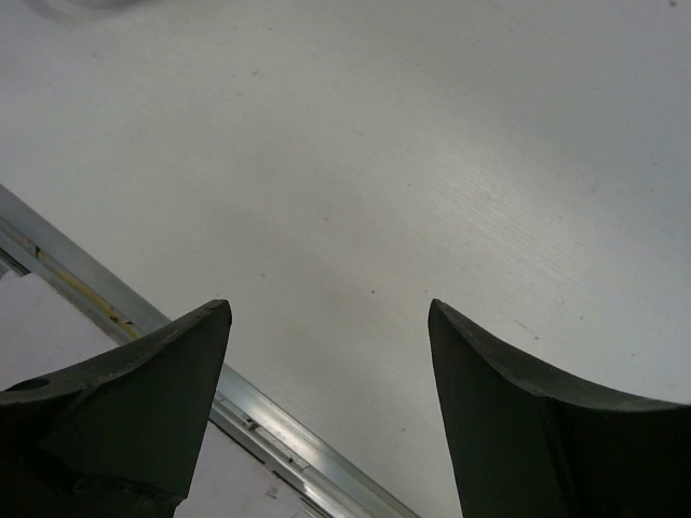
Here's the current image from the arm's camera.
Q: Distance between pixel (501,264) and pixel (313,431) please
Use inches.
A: 7.5 in
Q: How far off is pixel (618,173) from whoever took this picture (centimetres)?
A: 34.4 cm
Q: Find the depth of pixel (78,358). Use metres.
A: 0.314 m
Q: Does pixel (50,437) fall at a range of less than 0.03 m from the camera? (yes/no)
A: no
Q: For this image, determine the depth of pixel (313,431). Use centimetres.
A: 30.6 cm
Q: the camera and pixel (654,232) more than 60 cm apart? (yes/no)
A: no
